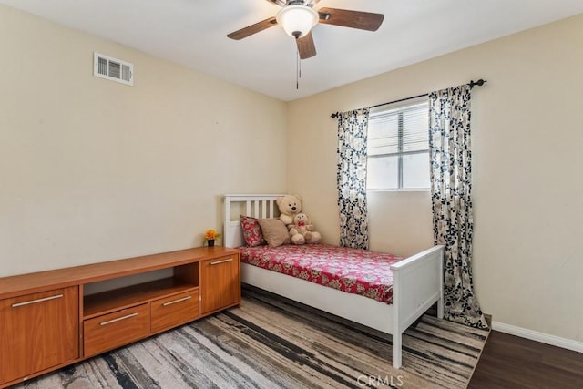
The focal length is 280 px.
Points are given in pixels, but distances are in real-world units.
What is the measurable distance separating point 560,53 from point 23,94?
411 cm

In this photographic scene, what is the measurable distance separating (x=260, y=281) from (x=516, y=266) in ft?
7.56

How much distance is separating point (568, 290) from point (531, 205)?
0.68 m

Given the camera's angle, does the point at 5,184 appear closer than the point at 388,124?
Yes

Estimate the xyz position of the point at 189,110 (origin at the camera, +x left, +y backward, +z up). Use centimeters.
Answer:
(112, -303, 91)

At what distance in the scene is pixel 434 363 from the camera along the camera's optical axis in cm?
192

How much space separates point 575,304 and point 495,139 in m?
1.40

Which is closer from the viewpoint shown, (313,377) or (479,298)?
(313,377)

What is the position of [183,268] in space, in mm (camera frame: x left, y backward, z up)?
(1059, -2729, -724)

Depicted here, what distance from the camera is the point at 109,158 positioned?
8.11 ft

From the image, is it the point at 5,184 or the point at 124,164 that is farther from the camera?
the point at 124,164

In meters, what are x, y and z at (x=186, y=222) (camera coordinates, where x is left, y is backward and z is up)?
(1.13, -3.00, -0.30)

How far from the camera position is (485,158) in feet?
8.13

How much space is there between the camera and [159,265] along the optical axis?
229 cm

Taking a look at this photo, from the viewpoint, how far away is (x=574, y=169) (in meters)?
2.11

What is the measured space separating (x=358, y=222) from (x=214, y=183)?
68.8 inches

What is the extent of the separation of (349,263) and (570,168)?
1.85m

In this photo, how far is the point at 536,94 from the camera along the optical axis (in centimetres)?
226

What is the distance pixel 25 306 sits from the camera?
66.8 inches

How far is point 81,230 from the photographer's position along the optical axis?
2316 millimetres

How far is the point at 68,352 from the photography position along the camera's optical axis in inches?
72.8

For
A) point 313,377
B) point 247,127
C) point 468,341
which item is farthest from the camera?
point 247,127

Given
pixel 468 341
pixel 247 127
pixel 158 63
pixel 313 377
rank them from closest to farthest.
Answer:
pixel 313 377 < pixel 468 341 < pixel 158 63 < pixel 247 127
